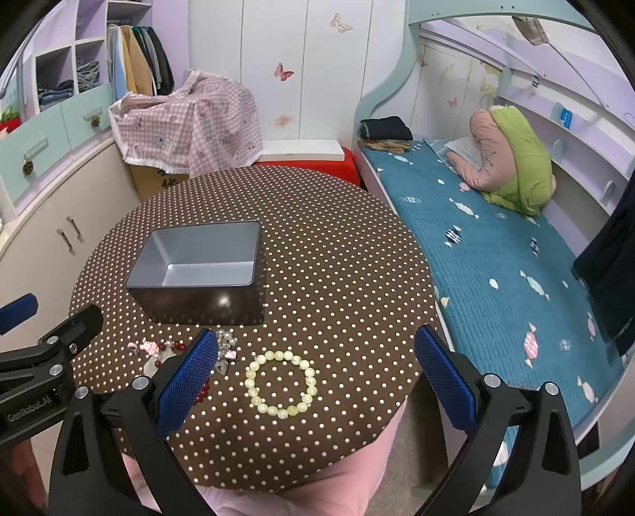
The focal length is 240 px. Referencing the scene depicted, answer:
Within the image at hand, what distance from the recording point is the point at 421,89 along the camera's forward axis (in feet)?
4.147

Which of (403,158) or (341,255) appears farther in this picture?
(403,158)

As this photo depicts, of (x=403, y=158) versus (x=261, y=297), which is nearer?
(x=261, y=297)

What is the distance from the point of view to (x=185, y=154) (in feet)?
2.769

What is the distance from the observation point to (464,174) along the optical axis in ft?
3.860

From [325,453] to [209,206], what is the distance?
414 millimetres

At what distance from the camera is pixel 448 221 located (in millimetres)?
898

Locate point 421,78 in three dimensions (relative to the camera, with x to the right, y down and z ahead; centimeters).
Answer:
(74.2, -127.6, 120.3)

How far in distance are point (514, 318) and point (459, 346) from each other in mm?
259

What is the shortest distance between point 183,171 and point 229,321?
0.899 m

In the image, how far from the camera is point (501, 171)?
3.078ft

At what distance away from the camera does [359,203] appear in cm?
42.6

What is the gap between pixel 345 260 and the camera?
1.068 feet

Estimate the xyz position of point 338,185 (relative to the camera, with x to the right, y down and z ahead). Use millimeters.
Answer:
(51, -157, 467)

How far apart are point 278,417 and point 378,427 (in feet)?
0.297

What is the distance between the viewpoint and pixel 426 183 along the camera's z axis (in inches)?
43.73

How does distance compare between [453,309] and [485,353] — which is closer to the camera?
[485,353]

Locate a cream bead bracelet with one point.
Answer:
(282,383)

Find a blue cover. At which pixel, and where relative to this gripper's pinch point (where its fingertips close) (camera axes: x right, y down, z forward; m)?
(496, 254), offset (0.723, -0.076, 0.643)
